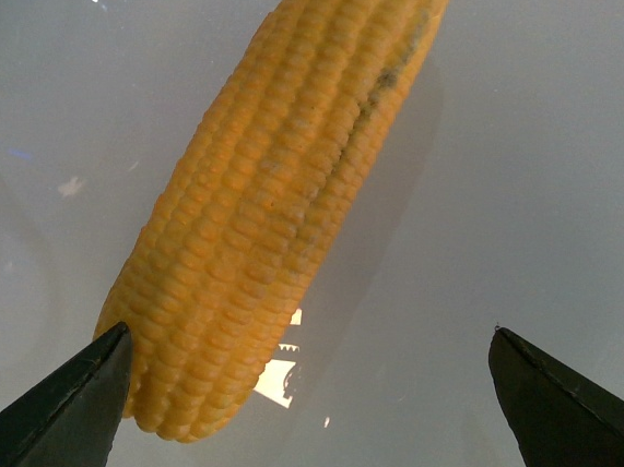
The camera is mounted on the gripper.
Prompt: where's the corn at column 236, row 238 from the tool tip, lateral vertical and depth
Use millimetres. A rough figure will do.
Response: 17 millimetres to the left, then 21 millimetres up, then 11 millimetres forward

